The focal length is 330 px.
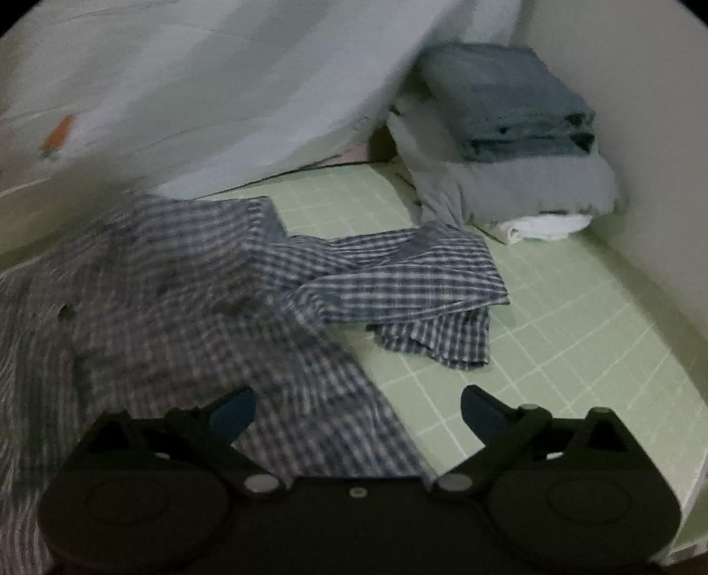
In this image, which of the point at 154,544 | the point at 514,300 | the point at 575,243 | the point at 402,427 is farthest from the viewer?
the point at 575,243

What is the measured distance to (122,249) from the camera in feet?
0.871

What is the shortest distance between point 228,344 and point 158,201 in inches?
7.19

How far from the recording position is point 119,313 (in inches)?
9.04

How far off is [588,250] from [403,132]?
1.092 feet

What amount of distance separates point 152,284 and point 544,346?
1.193 ft

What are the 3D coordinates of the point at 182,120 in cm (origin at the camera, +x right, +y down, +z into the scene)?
(-21.2, -22.4, 30.2)

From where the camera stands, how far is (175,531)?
37 mm

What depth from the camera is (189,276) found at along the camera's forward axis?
10.39 inches

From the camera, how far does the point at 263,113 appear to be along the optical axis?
355mm

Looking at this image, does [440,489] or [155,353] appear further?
[155,353]

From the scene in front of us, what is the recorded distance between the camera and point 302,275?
0.909 ft

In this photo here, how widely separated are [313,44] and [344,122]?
0.136 metres

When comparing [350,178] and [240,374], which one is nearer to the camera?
[240,374]

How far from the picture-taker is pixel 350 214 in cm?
39.6

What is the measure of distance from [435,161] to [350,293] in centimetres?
23.9

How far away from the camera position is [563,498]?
44mm

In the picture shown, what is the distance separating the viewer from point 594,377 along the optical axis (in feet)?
0.830

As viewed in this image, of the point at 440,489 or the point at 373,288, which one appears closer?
the point at 440,489

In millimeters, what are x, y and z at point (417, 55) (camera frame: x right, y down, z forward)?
(83, -372, 374)

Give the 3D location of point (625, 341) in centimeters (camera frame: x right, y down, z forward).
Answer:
(30.5, 3.7, 29.0)

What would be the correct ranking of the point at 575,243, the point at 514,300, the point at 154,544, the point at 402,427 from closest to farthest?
the point at 154,544
the point at 402,427
the point at 514,300
the point at 575,243

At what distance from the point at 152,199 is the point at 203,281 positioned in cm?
12.2
